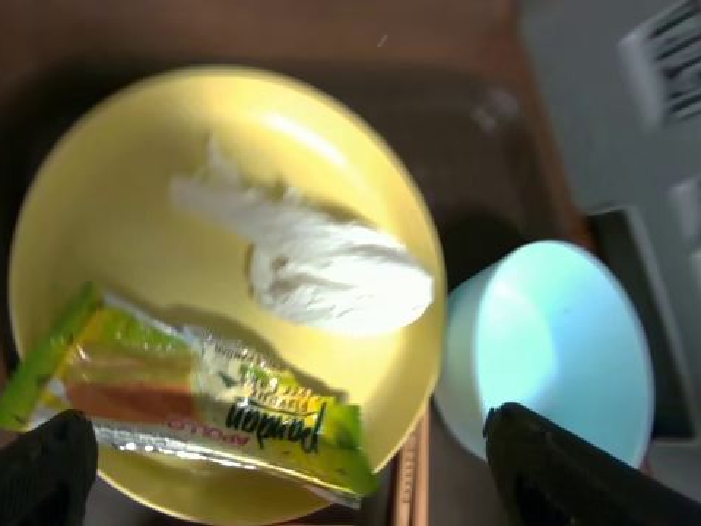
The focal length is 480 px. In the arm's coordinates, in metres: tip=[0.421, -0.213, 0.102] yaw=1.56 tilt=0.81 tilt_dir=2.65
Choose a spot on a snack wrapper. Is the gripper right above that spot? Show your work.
Snack wrapper: at (181, 393)
Going straight down, the gripper lands at: (179, 408)
Gap right in the image ≈ 0.001 m
Gap up in the image ≈ 0.005 m
Image right, in the arm's axes = (cos(yaw), sin(yaw)) = (cos(1.56), sin(1.56)) = (0.011, 1.000)
Image up, in the arm's axes = (-sin(yaw), cos(yaw)) = (-1.000, 0.011)
Move = gap right × image right + gap up × image up = 0.001 × (0.011, 1.000) + 0.005 × (-1.000, 0.011) = (-0.005, 0.001) m
Goal = tip + move = (0.421, -0.213) + (-0.005, 0.001) = (0.416, -0.212) m
Distance to move = √((-0.005)² + 0.001²) = 0.005 m
Lined up (within 0.02 m)? 0.005 < 0.02, so yes
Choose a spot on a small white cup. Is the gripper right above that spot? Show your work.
Small white cup: at (544, 333)
Going straight down, the gripper lands at: (179, 408)
Gap right in the image ≈ 0.209 m
Gap up in the image ≈ 0.037 m
Image right, in the arm's axes = (cos(yaw), sin(yaw)) = (cos(1.56), sin(1.56)) = (0.011, 1.000)
Image up, in the arm's axes = (-sin(yaw), cos(yaw)) = (-1.000, 0.011)
Move = gap right × image right + gap up × image up = 0.209 × (0.011, 1.000) + 0.037 × (-1.000, 0.011) = (-0.035, 0.209) m
Goal = tip + move = (0.421, -0.213) + (-0.035, 0.209) = (0.386, -0.004) m
Distance to move = √((-0.035)² + 0.209²) = 0.212 m
Lined up (within 0.02 m)? 0.212 ≥ 0.02, so no
